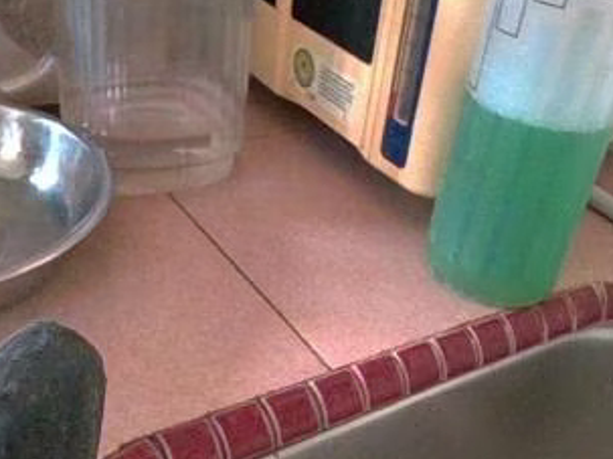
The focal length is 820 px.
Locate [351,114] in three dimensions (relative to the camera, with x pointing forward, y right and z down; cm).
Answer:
(39.9, 2.1, -5.5)

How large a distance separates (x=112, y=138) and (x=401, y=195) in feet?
0.479

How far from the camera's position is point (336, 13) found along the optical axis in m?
0.391

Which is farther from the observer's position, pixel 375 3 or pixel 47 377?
pixel 375 3

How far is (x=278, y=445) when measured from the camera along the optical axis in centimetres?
27.4

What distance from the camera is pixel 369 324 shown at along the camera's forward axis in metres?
0.327

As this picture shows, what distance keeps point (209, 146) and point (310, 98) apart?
6.9 cm

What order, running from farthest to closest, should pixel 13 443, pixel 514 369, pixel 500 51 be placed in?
pixel 514 369 → pixel 500 51 → pixel 13 443

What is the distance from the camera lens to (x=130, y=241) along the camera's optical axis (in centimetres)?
35.6

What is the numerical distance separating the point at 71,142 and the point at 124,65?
41mm

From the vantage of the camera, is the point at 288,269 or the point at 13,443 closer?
the point at 13,443

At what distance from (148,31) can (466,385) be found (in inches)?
7.92

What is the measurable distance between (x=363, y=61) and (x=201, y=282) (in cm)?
12.9

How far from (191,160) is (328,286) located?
9.3 cm

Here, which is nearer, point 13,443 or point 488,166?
point 13,443

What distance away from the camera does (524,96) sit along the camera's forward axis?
30.1cm

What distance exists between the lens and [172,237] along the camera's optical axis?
36.4 centimetres

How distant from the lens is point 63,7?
1.173ft

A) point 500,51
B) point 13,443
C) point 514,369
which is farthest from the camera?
point 514,369

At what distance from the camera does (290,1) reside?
16.59 inches

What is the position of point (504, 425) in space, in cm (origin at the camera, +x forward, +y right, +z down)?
(35.7, 8.8, 8.8)

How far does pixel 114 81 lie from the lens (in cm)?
37.2

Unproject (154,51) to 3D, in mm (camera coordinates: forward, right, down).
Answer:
(361, -66, -77)
